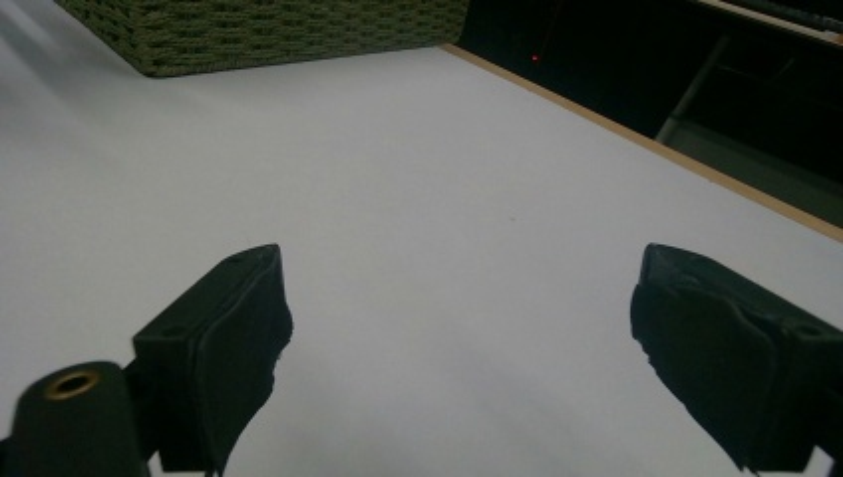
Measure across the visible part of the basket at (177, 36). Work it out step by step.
Real span ≈ 36.9 cm
Opposite edges: (102, 38), (456, 38)
Apparent span = 456 − 102 = 354 px
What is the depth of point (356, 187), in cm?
26.2
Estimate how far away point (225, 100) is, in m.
0.309
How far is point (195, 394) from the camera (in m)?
0.061
